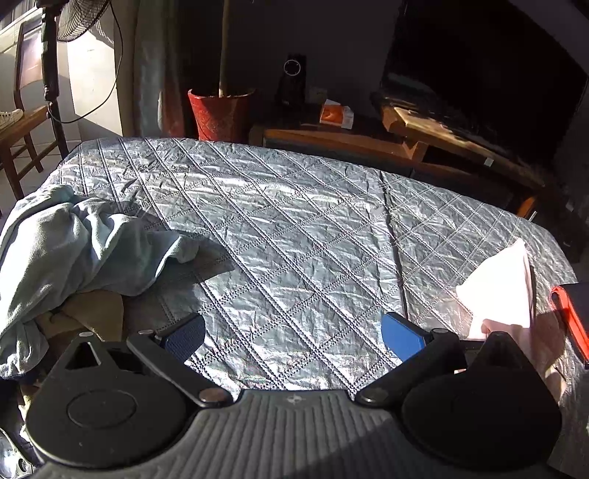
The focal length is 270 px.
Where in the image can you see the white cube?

Not visible

Distance of the light blue garment from the lens?

About 8.9 in

Find a red pot and give the pixel.

(221, 114)

As seen in the photo, which lies farther from the camera: point (222, 323) or point (326, 108)?

Point (326, 108)

